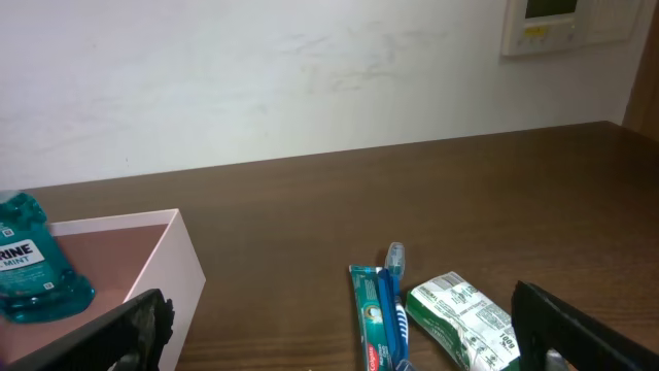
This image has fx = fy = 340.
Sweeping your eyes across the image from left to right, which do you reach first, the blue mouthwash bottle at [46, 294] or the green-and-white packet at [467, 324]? the blue mouthwash bottle
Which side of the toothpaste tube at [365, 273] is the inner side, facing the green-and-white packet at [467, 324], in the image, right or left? right
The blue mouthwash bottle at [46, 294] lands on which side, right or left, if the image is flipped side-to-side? right
